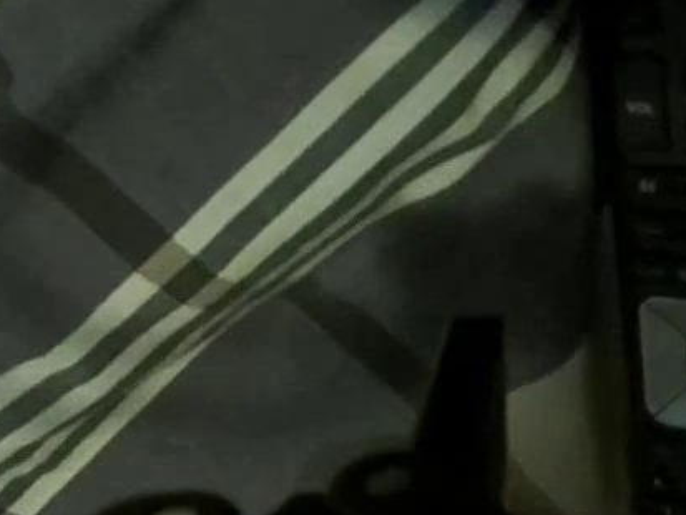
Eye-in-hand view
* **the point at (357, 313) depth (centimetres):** 25.2
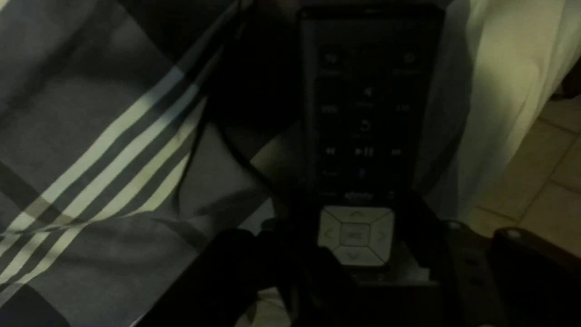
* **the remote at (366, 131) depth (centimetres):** 12.7
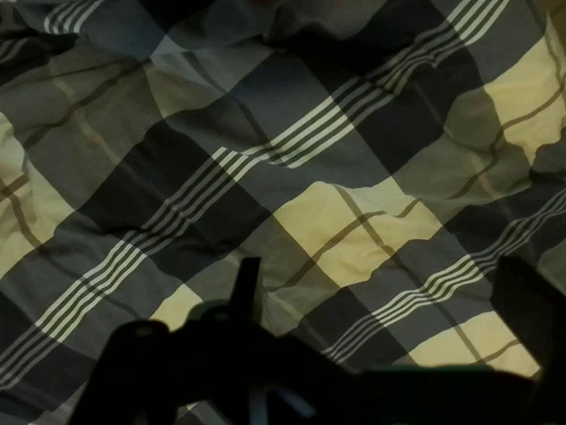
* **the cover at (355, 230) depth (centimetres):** 48.6
